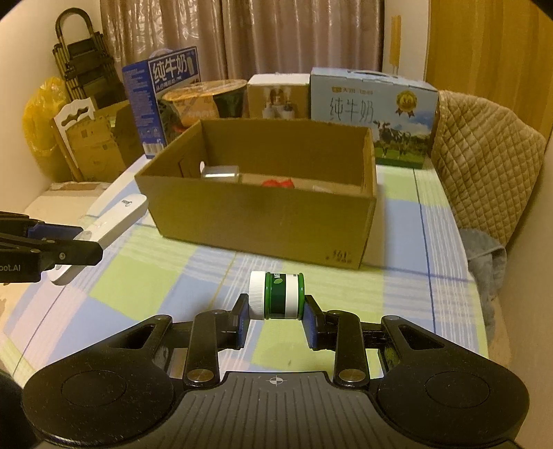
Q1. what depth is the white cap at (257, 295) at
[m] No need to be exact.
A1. Somewhere near 0.13m.

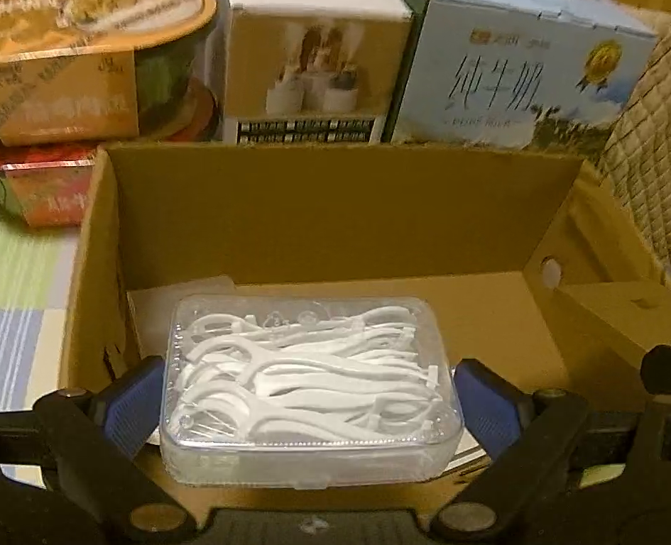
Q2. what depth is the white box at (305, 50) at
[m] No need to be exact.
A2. Somewhere near 0.34m.

